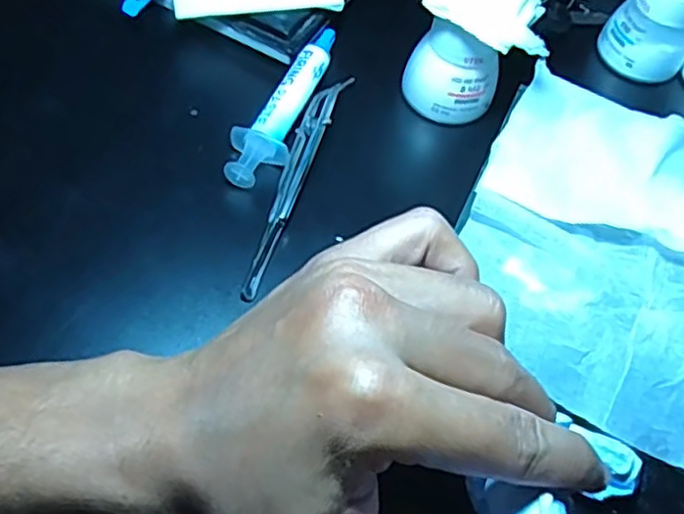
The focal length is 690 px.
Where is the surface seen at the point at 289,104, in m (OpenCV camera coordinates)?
(-0.027, -0.077, 0.348)

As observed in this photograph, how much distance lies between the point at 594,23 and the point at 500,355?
12.18 inches

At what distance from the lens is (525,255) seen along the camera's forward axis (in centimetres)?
32.0

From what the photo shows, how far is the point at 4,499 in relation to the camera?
0.193 m

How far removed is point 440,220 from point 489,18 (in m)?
0.144

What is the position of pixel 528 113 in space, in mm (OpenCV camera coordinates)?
(95, -73, 351)

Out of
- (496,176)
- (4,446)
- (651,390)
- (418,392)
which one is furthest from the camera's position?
(496,176)

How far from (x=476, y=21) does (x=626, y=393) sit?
0.589 ft

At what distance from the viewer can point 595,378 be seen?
298 mm

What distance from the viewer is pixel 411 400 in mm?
166

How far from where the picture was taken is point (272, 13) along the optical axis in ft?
1.219

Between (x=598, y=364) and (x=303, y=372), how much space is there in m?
0.173

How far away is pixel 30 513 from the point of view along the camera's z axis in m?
0.199

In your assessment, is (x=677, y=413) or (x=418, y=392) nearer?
(x=418, y=392)

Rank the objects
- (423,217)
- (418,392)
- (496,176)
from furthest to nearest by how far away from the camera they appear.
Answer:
(496,176) > (423,217) > (418,392)

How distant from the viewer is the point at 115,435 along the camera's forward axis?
0.649 feet

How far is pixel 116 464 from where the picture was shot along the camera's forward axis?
0.196 meters

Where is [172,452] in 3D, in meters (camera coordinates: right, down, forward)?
(-0.048, 0.056, 0.194)

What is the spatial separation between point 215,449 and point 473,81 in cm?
24.4

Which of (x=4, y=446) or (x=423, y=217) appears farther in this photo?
(x=423, y=217)

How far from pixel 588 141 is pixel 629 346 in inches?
4.29

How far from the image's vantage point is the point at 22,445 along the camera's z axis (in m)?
0.192

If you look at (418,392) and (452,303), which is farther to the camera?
(452,303)
